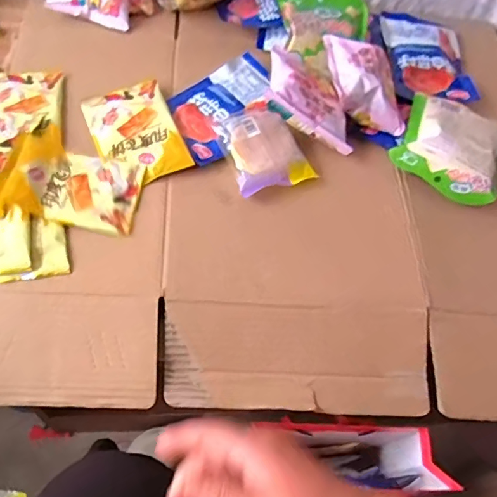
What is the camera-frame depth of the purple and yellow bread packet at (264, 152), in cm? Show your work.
Opposite edges: (258, 107), (280, 186)
Actual size across the view ≈ 9.7 cm
Apparent size = sqrt((280 - 258)^2 + (186 - 107)^2) = 82 px
Focal length ≈ 480 px
Distance = focal length * actual size / apparent size = 480 * 9.7 / 82 = 56.8 cm
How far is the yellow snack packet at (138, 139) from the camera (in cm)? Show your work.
Opposite edges: (118, 89), (155, 180)
Actual size across the view ≈ 12.1 cm
Apparent size = sqrt((155 - 118)^2 + (180 - 89)^2) = 98 px
Distance = focal length * actual size / apparent size = 480 * 12.1 / 98 = 59.3 cm
